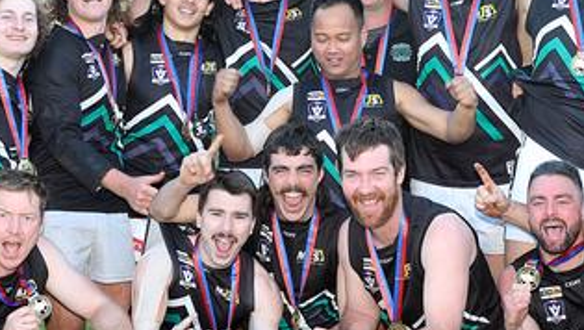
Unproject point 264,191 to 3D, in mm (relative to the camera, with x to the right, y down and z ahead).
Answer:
(-116, 113, 6173)

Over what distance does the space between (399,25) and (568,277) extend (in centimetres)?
169

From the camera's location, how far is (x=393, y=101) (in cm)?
663

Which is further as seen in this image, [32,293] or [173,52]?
[173,52]

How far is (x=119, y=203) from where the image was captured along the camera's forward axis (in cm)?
678

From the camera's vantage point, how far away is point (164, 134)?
6.76m

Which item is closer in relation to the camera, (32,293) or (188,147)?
(32,293)

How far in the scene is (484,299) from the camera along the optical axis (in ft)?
20.3

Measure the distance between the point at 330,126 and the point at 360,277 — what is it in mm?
814

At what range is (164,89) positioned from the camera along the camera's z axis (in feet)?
22.2

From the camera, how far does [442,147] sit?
6868mm

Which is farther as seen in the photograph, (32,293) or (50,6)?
(50,6)

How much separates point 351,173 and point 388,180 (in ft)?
0.49

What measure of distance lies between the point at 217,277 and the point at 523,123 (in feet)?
5.53

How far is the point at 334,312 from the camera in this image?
624 cm

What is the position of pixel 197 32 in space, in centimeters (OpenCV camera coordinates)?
(-44, -62, 691)

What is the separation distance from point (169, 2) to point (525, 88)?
1.68 metres

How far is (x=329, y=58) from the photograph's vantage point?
21.4 ft

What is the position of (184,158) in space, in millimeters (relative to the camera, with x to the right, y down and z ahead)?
(-448, -27, 6160)

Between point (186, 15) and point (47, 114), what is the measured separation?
2.62 feet

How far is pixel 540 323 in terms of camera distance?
19.7 feet
